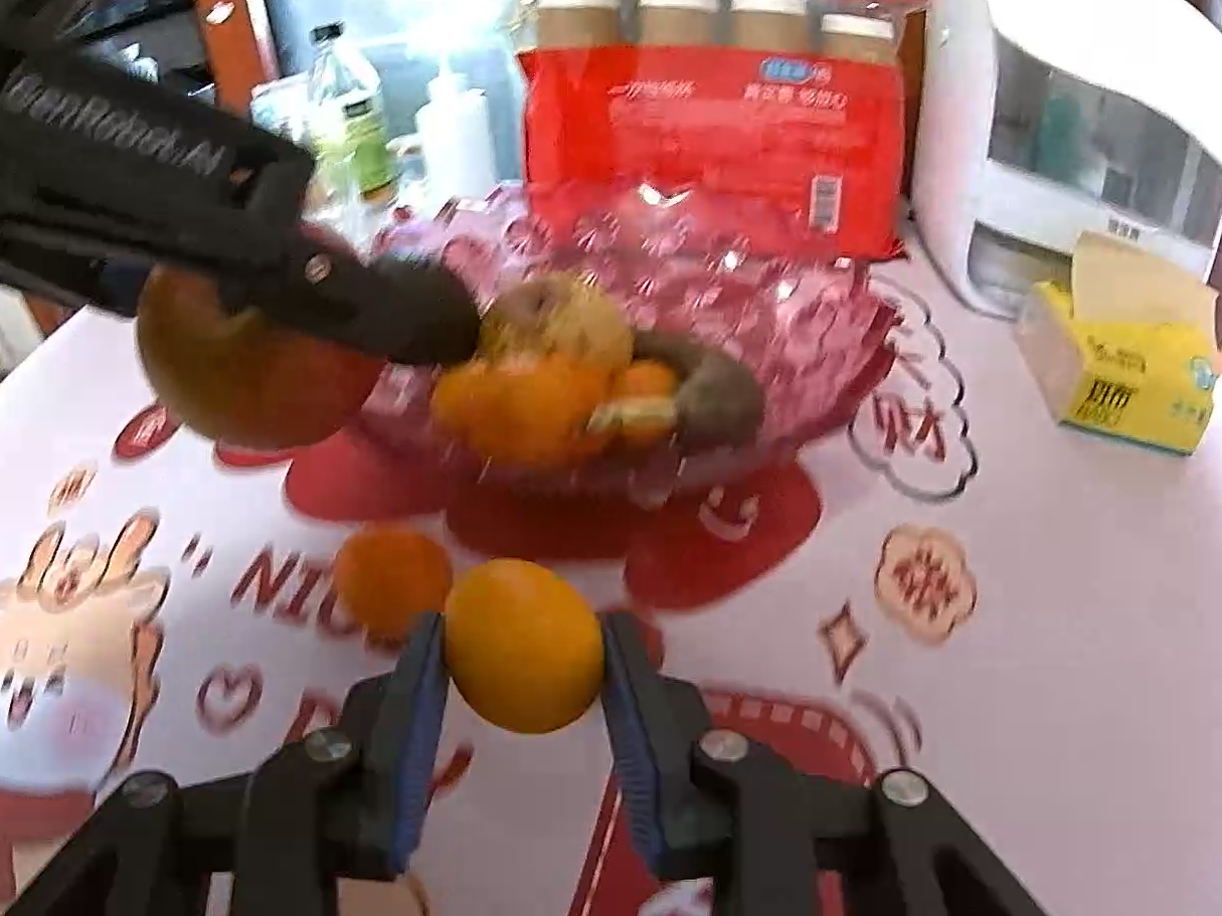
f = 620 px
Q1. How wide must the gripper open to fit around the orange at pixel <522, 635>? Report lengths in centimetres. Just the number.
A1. 2.8

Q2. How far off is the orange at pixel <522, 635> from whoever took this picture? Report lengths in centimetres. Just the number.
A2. 10.4

